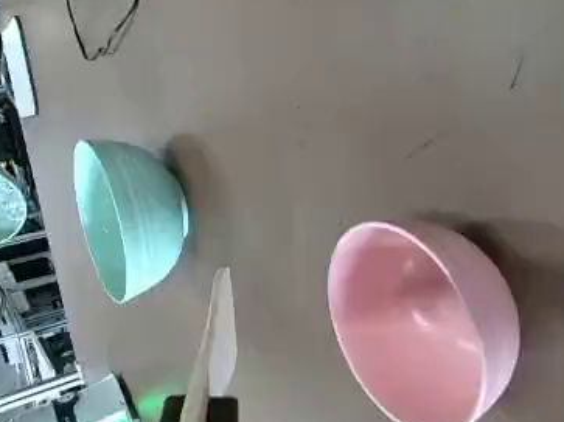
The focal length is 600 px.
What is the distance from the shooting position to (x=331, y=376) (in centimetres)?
50.9

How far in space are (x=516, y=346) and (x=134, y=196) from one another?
1.413 feet

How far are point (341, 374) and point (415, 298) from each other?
0.152 m

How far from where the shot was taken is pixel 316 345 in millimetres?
521

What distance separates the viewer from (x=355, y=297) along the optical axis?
374 mm

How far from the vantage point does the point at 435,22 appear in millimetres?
329

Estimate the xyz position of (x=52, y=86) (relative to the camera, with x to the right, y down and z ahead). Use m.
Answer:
(-0.481, -0.262, 1.224)

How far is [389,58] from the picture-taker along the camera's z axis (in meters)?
0.365

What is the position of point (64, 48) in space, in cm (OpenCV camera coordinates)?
(-39.2, -29.3, 105.7)

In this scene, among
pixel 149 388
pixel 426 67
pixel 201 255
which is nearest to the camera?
pixel 426 67

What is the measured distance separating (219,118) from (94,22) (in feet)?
1.326

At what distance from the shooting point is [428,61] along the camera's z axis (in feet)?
1.113

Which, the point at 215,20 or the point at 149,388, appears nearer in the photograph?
the point at 215,20

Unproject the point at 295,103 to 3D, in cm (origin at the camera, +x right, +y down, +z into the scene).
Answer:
(1.0, -8.2, 46.1)

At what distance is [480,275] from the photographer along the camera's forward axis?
294 mm

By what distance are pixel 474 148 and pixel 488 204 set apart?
0.031 m

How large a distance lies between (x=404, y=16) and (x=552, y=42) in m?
0.094

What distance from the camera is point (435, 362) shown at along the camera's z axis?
1.176 ft

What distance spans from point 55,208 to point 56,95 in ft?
1.334

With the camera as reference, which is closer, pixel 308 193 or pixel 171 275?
pixel 308 193

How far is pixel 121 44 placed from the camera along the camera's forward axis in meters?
0.781

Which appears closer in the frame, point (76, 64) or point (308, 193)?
point (308, 193)

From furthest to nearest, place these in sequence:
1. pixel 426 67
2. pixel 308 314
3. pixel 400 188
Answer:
pixel 308 314
pixel 400 188
pixel 426 67
